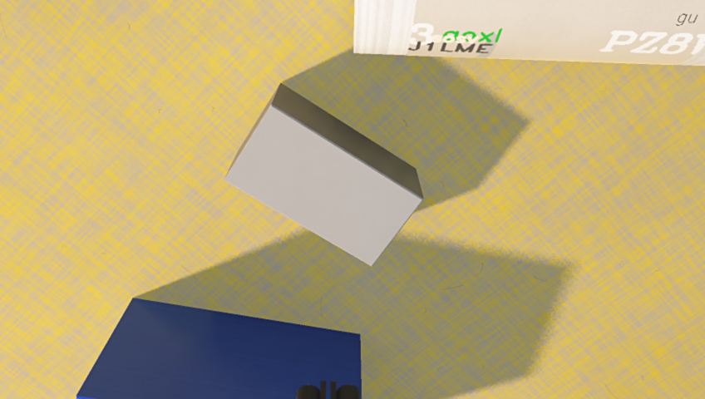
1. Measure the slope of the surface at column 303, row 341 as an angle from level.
90°
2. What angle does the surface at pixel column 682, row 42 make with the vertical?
48°
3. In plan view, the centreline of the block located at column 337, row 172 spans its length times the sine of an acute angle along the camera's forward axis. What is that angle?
33°
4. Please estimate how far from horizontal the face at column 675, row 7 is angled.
22°
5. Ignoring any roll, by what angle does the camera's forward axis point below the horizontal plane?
67°
